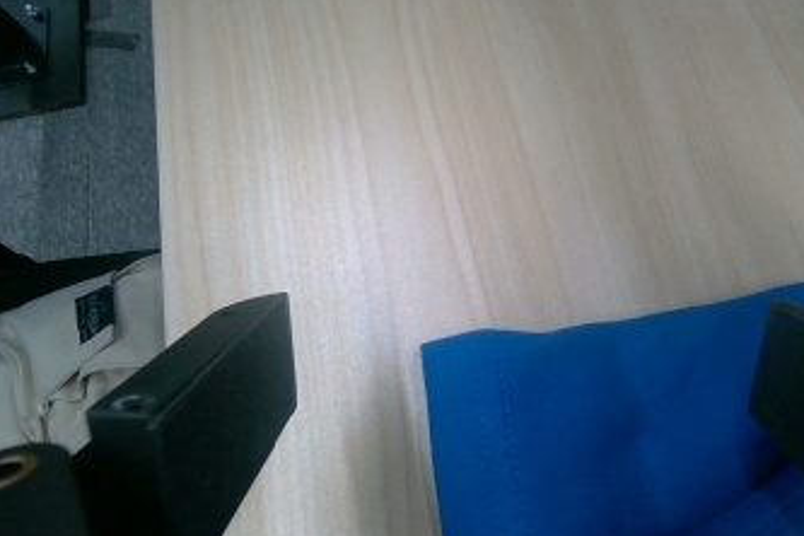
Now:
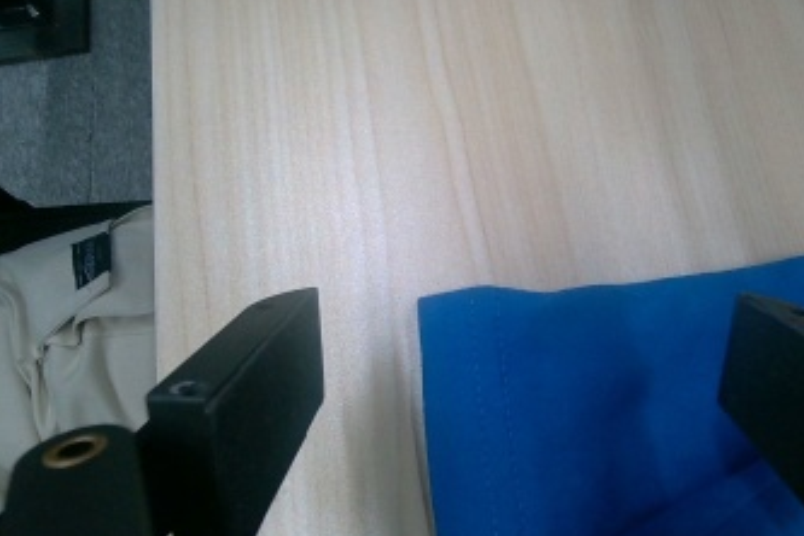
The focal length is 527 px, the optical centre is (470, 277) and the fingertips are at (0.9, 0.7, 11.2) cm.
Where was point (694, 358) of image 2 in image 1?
[691, 388]
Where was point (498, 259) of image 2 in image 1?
[496, 302]
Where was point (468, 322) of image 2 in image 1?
[470, 365]
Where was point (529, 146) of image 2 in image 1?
[520, 191]
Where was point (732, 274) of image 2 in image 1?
[721, 306]
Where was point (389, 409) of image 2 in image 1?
[398, 454]
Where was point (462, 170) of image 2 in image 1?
[457, 218]
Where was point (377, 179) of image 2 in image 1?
[377, 231]
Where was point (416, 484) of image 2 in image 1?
[428, 530]
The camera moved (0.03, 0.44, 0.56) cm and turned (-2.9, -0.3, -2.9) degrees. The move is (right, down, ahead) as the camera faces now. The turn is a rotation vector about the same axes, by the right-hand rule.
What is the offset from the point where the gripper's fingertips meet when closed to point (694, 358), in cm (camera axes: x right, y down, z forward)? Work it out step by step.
Match in image 1: (691, 388)
Lens distortion: small
Corrected for the turn = (691, 388) rotated by (2.9, 0.3, 2.9) degrees = (687, 372)
Shift in y = 372 - 358 = 14 px
Pixels from centre = 372 - 277 = 95 px
Depth = (focal length · move down - pixels from centre · move ahead) / shift = (527 · 0.44 - 95 · 0.56) / 14 = (231.88 - 53.2) / 14 = 178.68 / 14 = 12.8 cm
Right of the camera = (x - centre x) · depth / focal length = (694 - 470) · 12.8 / 527 = 5.4 cm
Down from the camera = (y - centre y) · depth / focal length = (358 - 277) · 12.8 / 527 = 2.0 cm
From the fingertips = (right, down, depth) - fingertips = (5.4, 2.0, 12.8) - (0.9, 0.7, 11.2) = (4.5, 1.3, 1.6) cm
Between the fingers? maybe
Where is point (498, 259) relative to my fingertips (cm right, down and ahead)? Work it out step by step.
Match in image 1: (496, 302)
Lens distortion: small
Corrected for the turn = (496, 302) rotated by (2.9, 0.3, 2.9) degrees = (498, 277)
Shift in y = 277 - 259 = 18 px
Pixels from centre = 277 - 277 = 0 px
Depth = (focal length · move down - pixels from centre · move ahead) / shift = (527 · 0.44 - 0 · 0.56) / 18 = (231.88 - 0) / 18 = 231.88 / 18 = 12.9 cm
Right of the camera = (x - centre x) · depth / focal length = (498 - 470) · 12.9 / 527 = 0.7 cm
Down from the camera = (y - centre y) · depth / focal length = (259 - 277) · 12.9 / 527 = -0.4 cm
From the fingertips = (right, down, depth) - fingertips = (0.7, -0.4, 12.9) - (0.9, 0.7, 11.2) = (-0.2, -1.1, 1.7) cm
Between the fingers? no
